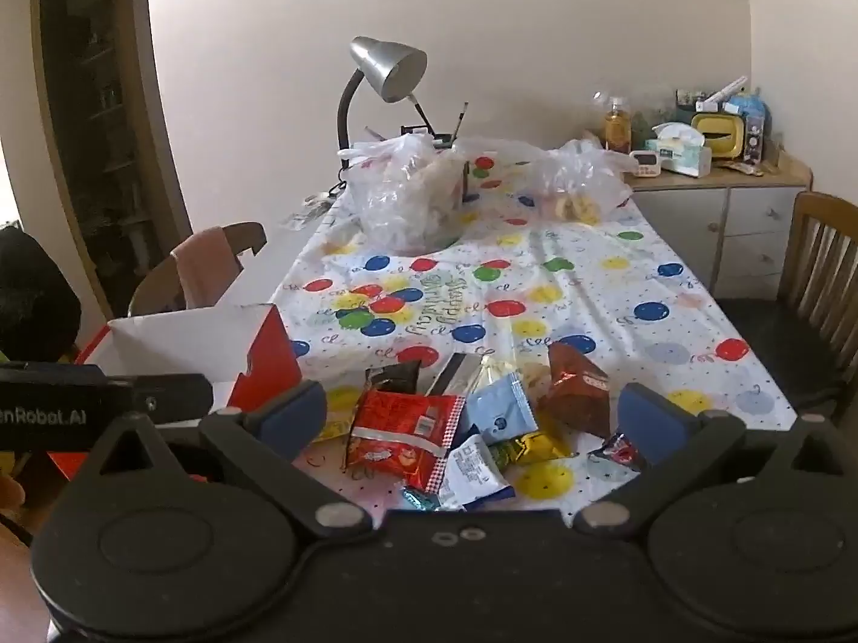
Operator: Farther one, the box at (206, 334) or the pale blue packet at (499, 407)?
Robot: box
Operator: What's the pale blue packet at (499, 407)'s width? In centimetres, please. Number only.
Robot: 6.6
